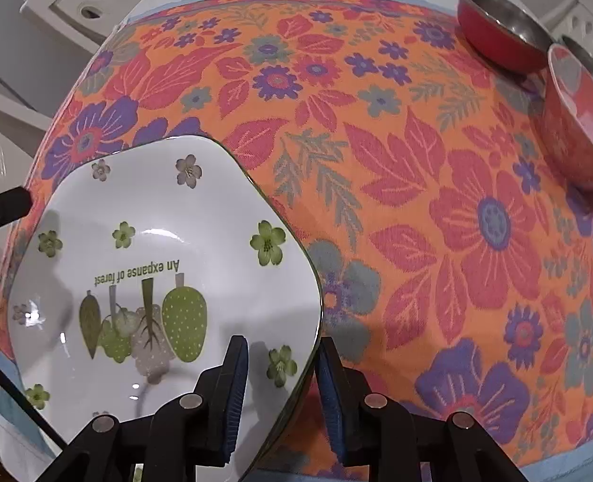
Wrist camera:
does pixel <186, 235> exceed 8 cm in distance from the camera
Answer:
yes
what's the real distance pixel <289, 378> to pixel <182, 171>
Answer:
about 11.4 cm
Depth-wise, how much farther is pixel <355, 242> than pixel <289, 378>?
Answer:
about 6.8 cm
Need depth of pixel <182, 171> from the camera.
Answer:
about 14.4 cm
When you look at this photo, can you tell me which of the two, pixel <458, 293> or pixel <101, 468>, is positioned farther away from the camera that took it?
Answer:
pixel <458, 293>
